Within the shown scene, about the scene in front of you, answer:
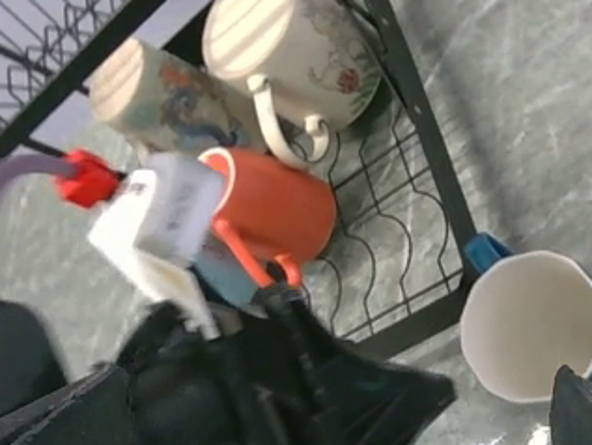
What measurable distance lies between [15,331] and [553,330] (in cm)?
27.6

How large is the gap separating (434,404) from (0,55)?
0.502 m

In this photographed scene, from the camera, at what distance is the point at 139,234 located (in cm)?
28.7

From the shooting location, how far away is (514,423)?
480mm

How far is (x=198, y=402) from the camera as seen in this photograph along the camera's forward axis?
12.07 inches

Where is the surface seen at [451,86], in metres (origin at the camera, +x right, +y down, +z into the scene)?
(0.128, -0.110, 0.607)

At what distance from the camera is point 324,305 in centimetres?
62.8

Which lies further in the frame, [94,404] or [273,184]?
[273,184]

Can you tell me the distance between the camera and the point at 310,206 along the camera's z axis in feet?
1.955

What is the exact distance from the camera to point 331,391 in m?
0.300

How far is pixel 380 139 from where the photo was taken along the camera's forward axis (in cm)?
63.9

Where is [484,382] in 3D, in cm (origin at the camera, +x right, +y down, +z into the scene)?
(10.2, 8.7, 38.5)

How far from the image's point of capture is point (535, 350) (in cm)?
39.4

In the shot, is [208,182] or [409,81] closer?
[208,182]

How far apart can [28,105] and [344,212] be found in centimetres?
26.1

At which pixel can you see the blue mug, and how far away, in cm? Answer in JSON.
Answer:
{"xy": [544, 326], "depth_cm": 39.3}

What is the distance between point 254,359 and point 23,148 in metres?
0.357

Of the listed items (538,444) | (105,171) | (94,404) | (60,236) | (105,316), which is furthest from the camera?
(60,236)
